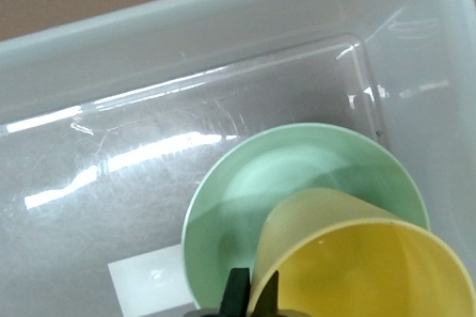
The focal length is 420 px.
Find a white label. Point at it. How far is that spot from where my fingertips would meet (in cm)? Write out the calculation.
Where the fingertips would meet: pixel (252, 309), depth ≈ 16.4 cm
White label: pixel (147, 282), depth ≈ 24.5 cm
Forward = object depth − fingertip depth = 24.5 − 16.4 = 8.1 cm
Right of the fingertips ≈ -6.7 cm
Down from the fingertips ≈ 1.5 cm
Distance = √(forward² + right² + down²) = √(8.1² + (-6.7)² + 1.5²) = 10.6 cm
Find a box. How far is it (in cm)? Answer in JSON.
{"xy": [467, 31], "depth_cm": 14.3}
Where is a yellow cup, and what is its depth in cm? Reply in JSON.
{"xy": [382, 292], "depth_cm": 18.9}
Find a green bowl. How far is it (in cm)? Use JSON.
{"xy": [286, 180], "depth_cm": 23.5}
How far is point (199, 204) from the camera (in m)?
0.210
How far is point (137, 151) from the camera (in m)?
0.240
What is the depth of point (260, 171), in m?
0.233
